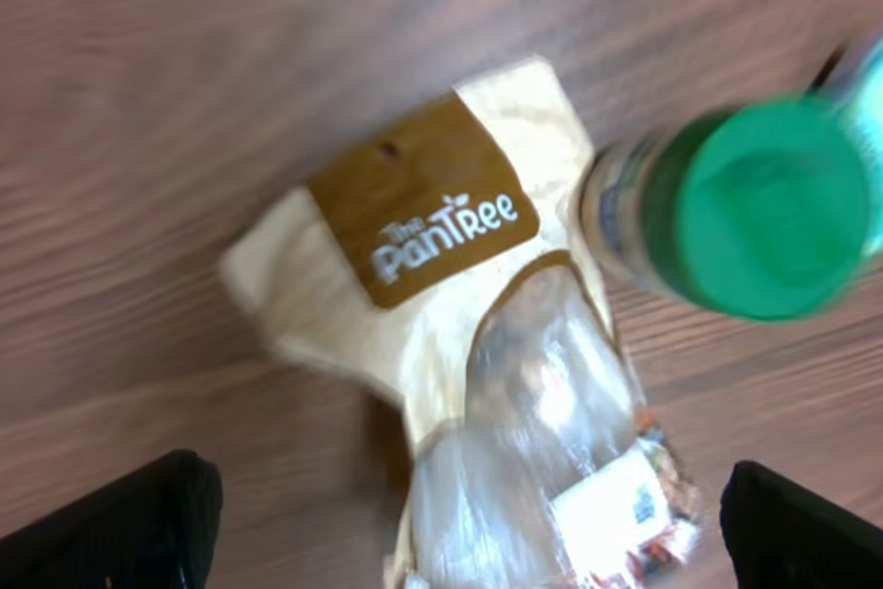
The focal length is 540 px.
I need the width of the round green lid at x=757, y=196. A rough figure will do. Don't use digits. Seven centimetres.
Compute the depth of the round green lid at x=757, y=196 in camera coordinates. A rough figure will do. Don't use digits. Fifteen centimetres.
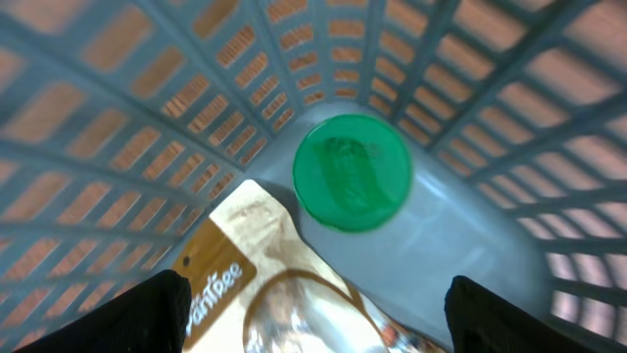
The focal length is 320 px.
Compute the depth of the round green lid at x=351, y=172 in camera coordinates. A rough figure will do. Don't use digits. Eighteen centimetres.
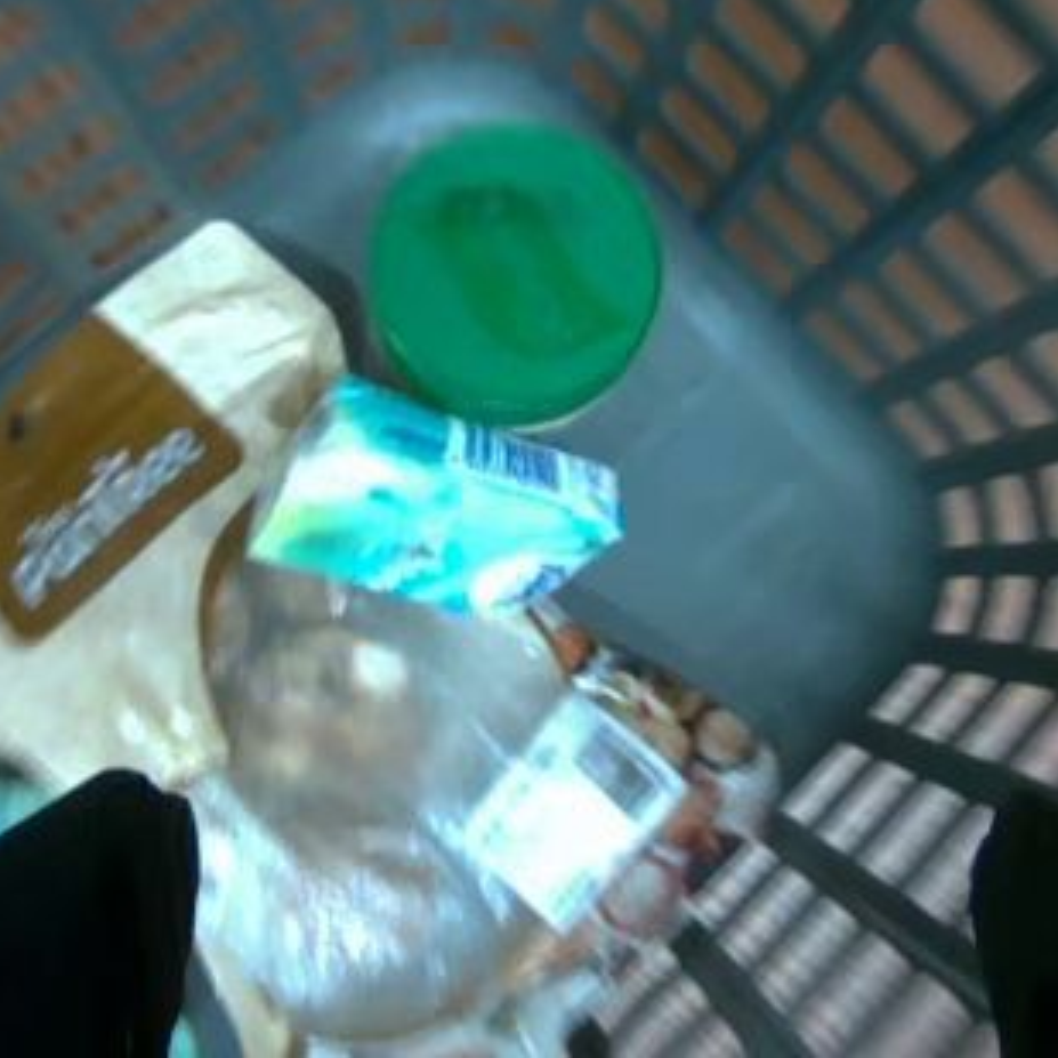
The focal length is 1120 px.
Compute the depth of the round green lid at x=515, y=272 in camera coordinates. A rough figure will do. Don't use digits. Twenty-five centimetres.
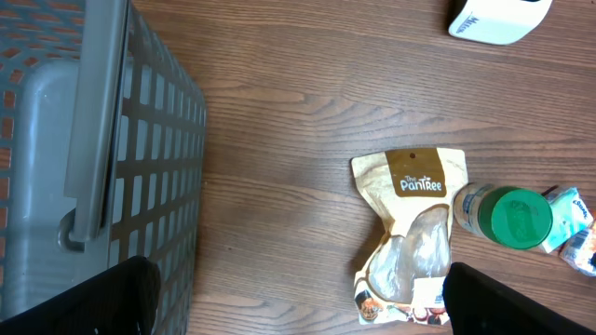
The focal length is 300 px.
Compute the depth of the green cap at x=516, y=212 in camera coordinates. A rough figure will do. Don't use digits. Thirty-two centimetres.
